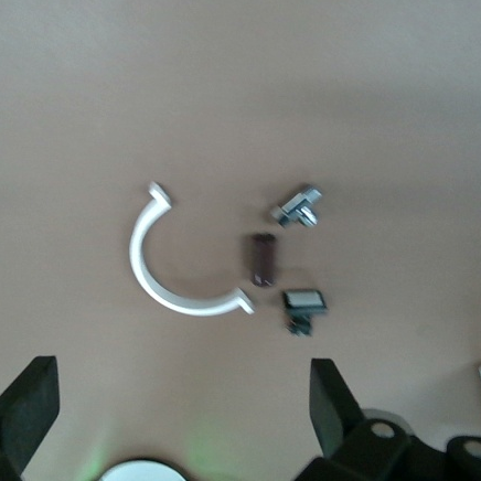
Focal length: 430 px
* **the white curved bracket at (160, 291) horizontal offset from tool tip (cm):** left by 5.3
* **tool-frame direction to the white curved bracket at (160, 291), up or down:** down
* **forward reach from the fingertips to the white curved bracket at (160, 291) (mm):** 367
